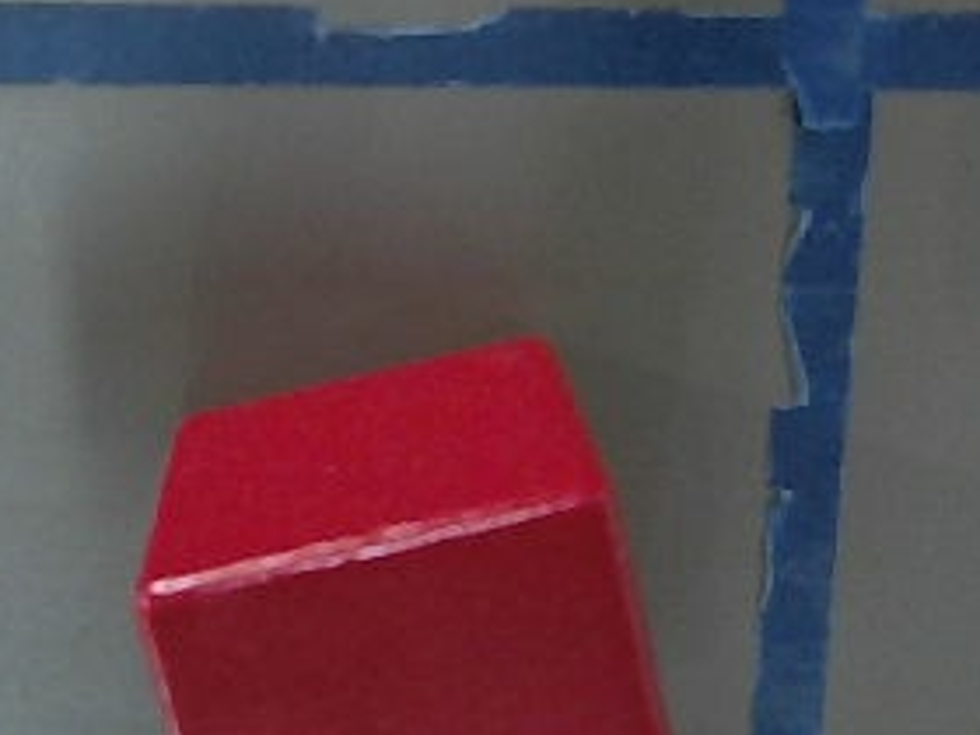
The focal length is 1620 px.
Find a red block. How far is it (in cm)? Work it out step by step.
Location: (393, 621)
Endpoints: (170, 723), (640, 612)
Span in pixels = √((640 - 170)² + (723 - 612)²) = 483 px
Real span ≈ 4.8 cm
Depth = focal length × real span / span in pixels = 1620 × 4.8 / 483 = 16.1 cm
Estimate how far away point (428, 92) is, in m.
0.200
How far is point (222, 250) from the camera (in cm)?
20.4
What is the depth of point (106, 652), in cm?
21.5
